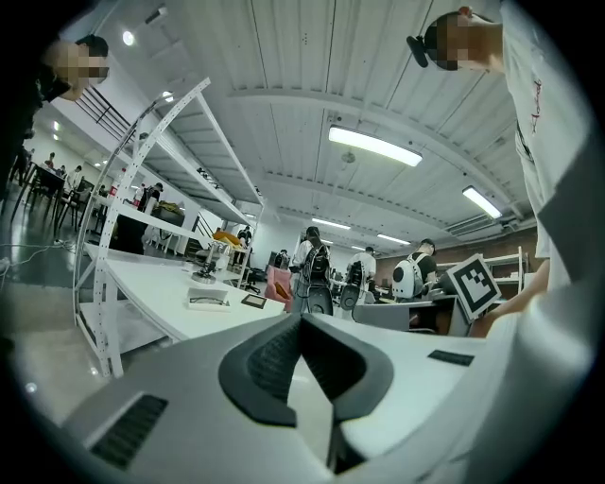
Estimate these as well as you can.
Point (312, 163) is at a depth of 2.5 m.
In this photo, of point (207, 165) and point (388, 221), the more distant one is point (388, 221).
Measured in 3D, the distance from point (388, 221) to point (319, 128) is 3.4 m.
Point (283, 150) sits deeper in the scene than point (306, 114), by 0.8 m.
